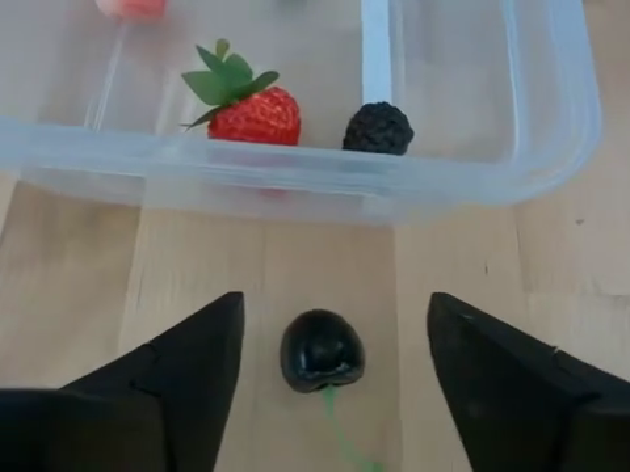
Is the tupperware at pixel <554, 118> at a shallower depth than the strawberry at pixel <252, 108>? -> yes
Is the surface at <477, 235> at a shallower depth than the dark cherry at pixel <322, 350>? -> no
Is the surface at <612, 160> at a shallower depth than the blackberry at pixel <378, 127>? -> no
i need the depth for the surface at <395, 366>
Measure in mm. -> It's about 145 millimeters away.
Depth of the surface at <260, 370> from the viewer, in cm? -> Roughly 14.0 centimeters from the viewpoint.
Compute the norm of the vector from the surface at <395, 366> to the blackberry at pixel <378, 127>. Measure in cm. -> My estimate is 8.1 centimeters.
